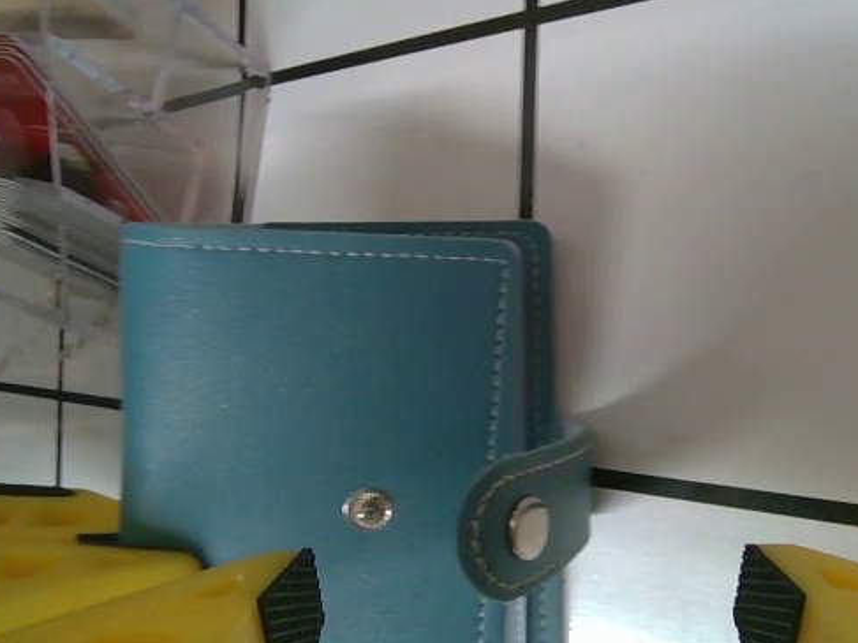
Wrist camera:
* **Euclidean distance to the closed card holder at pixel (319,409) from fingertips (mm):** 53
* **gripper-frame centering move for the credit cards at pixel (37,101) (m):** left: 0.117, up: 0.047
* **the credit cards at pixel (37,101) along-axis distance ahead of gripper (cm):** 10.5
